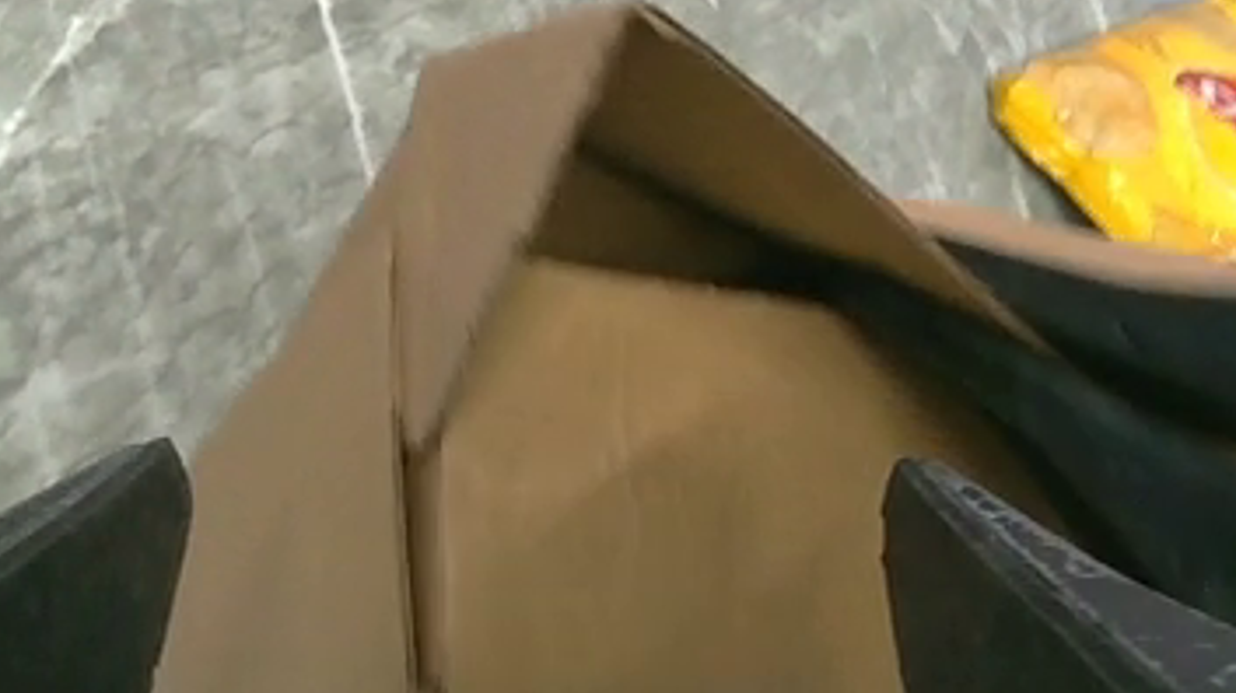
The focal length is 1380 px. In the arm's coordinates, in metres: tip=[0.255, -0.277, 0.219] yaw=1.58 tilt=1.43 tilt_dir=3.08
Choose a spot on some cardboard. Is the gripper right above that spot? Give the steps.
Cardboard: at (537, 530)
Spot straight below the gripper: (457, 540)
Gap right in the image: about 0.011 m
Gap up in the image: about 0.003 m
Image right, in the arm's axes = (cos(yaw), sin(yaw)) = (cos(1.58), sin(1.58)) = (-0.009, 1.000)
Image up, in the arm's axes = (-sin(yaw), cos(yaw)) = (-1.000, -0.009)
Move = gap right * image right + gap up * image up = 0.011 * (-0.009, 1.000) + 0.003 * (-1.000, -0.009) = (-0.003, 0.011) m
Goal = tip + move = (0.255, -0.277) + (-0.003, 0.011) = (0.252, -0.266) m
Distance to move = sqrt((-0.003)^2 + 0.011^2) = 0.011 m
Lined up (within 0.02 m)? 0.011 < 0.02, so yes
